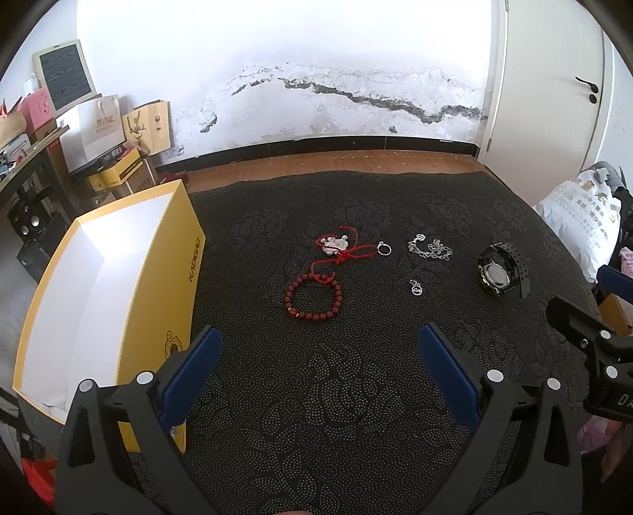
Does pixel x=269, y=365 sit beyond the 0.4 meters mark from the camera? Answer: No.
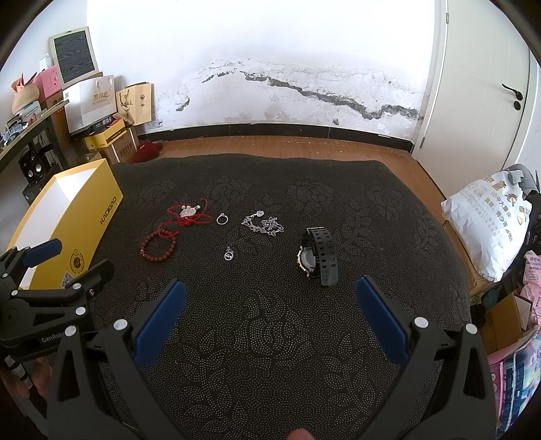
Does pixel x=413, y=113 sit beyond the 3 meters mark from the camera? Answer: No.
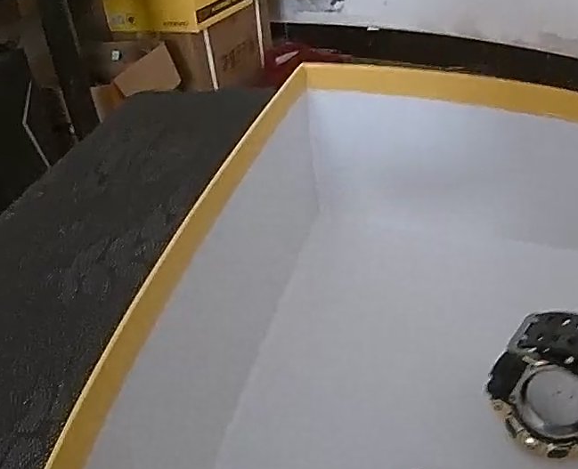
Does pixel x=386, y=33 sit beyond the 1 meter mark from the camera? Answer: Yes.
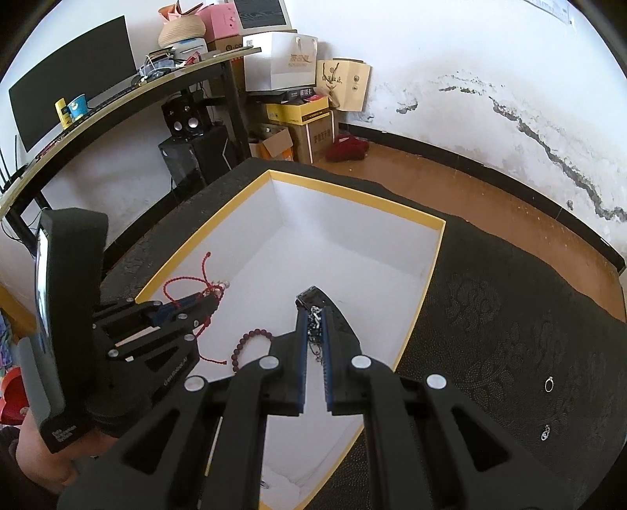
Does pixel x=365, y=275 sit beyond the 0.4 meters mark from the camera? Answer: No.
